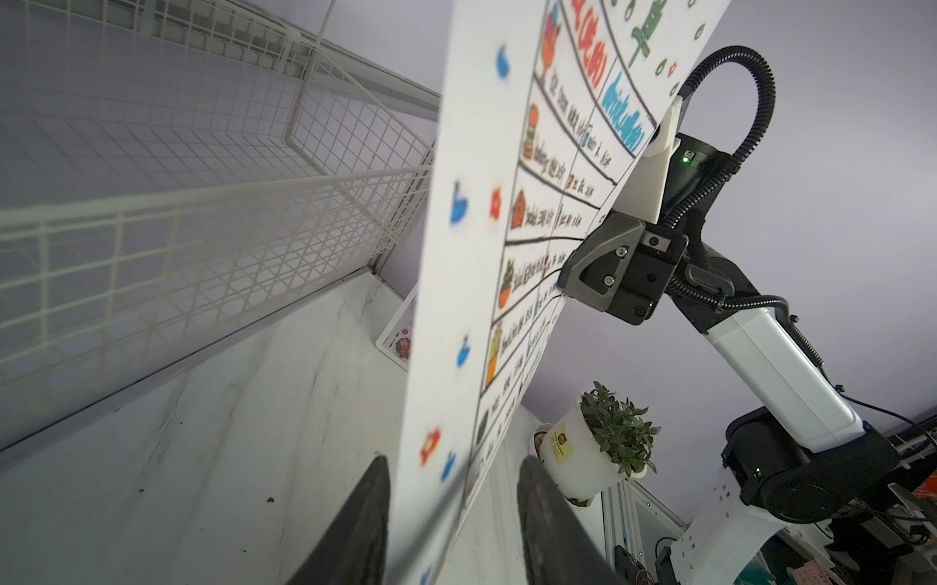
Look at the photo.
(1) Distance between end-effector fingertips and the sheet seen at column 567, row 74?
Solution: 4.0 inches.
